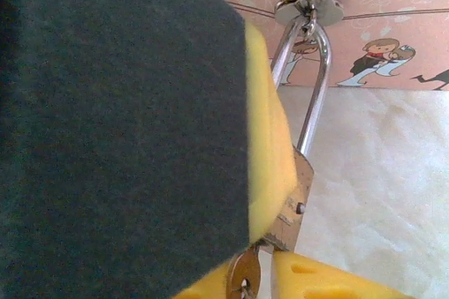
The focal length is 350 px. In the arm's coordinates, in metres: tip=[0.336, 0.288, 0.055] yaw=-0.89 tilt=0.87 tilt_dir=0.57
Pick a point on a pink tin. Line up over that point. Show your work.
Pink tin: pixel (428, 27)
Spot straight below the gripper: (256, 264)
Error right in the picture ≈ 0.063 m
Error up in the picture ≈ 0.081 m
Picture right, in the arm's axes = (cos(yaw), sin(yaw)) = (cos(-0.89), sin(-0.89)) = (0.629, -0.777)
Picture up, in the arm's axes = (-sin(yaw), cos(yaw)) = (0.777, 0.629)
Move = error right * picture right + error up * picture up = 0.063 * (0.629, -0.777) + 0.081 * (0.777, 0.629) = (0.103, 0.002) m
New position = tip + move = (0.336, 0.288) + (0.103, 0.002) = (0.439, 0.290) m
Length of the move = sqrt(0.103^2 + 0.002^2) = 0.103 m
Lined up to begin with (within 0.02 m)? 0.103 >= 0.02, so no
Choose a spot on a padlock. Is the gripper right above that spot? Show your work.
Padlock: pixel (292, 205)
Spot straight below the gripper: (256, 264)
Error right in the picture ≈ 0.007 m
Error up in the picture ≈ 0.014 m
Picture right, in the arm's axes = (cos(yaw), sin(yaw)) = (cos(-0.89), sin(-0.89)) = (0.629, -0.777)
Picture up, in the arm's axes = (-sin(yaw), cos(yaw)) = (0.777, 0.629)
Move = error right * picture right + error up * picture up = 0.007 * (0.629, -0.777) + 0.014 * (0.777, 0.629) = (0.015, 0.003) m
New position = tip + move = (0.336, 0.288) + (0.015, 0.003) = (0.351, 0.291) m
Length of the move = sqrt(0.015^2 + 0.003^2) = 0.015 m
Lined up (within 0.02 m)? 0.015 < 0.02, so yes
